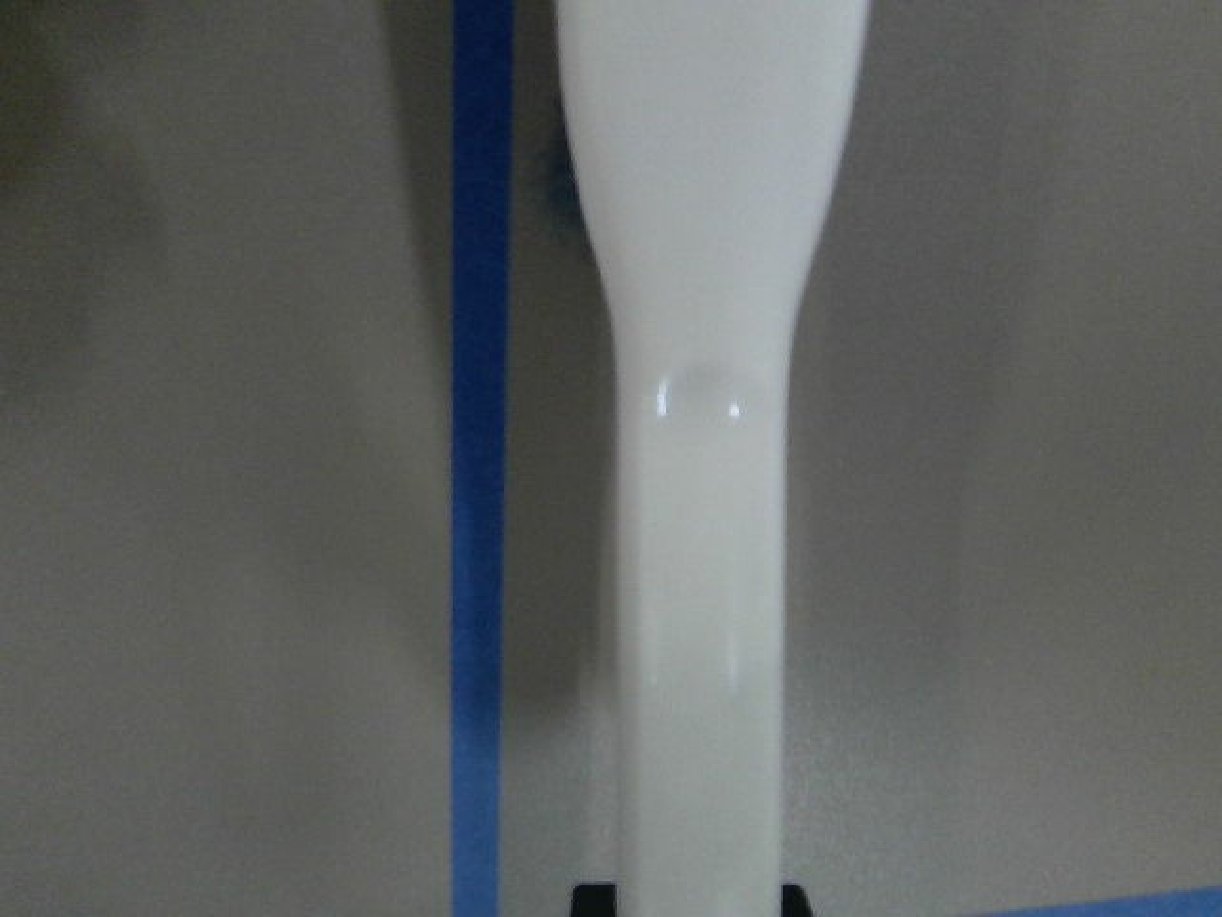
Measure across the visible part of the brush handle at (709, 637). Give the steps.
True size ≈ 2.0 cm
Edges: (619, 636), (781, 639)
Apparent size = √((781 − 619)² + (639 − 636)²) = 162 px
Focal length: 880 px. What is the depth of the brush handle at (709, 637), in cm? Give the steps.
Distance from the camera = focal length × true size / apparent size = 880 × 2.0 / 162 = 10.9 cm
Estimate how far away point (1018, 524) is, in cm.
18.9
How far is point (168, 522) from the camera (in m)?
0.16
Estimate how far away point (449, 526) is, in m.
0.17
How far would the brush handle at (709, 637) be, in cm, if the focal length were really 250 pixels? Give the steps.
Distance from the camera = focal length × true size / apparent size = 250 × 2.0 / 162 = 3.1 cm
